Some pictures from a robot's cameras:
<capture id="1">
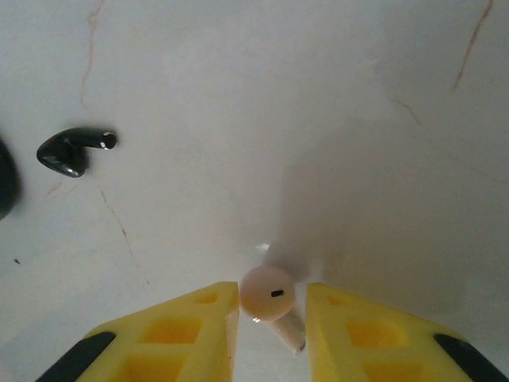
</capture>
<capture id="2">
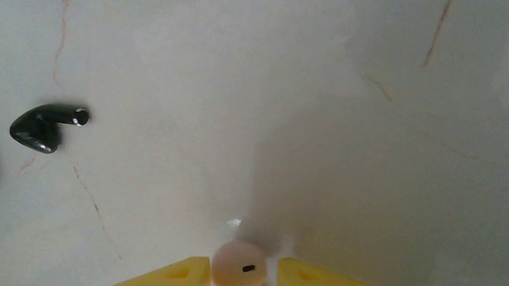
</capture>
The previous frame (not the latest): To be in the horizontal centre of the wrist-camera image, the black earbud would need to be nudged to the right.
